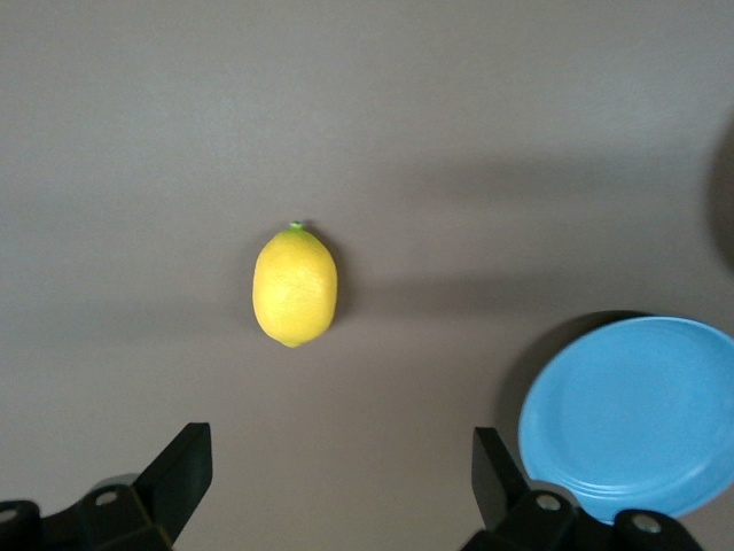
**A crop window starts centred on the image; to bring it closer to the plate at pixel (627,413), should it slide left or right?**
right

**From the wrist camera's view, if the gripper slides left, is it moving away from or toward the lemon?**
toward

